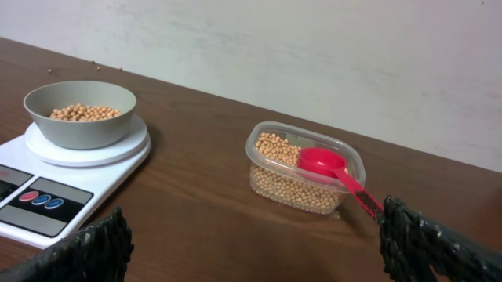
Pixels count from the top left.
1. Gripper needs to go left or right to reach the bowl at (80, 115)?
left
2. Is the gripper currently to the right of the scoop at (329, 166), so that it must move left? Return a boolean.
false
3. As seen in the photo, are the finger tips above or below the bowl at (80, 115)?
below
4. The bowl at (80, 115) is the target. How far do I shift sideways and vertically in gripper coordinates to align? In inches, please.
left 8.8 inches, down 1.5 inches
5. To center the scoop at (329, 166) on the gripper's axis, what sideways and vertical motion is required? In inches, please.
right 4.2 inches, down 4.0 inches
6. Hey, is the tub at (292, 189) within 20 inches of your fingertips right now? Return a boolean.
true
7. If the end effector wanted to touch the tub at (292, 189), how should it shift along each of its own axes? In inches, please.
right 2.1 inches, down 4.8 inches, forward 7.8 inches
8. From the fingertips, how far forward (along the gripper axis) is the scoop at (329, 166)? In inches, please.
roughly 8.8 inches
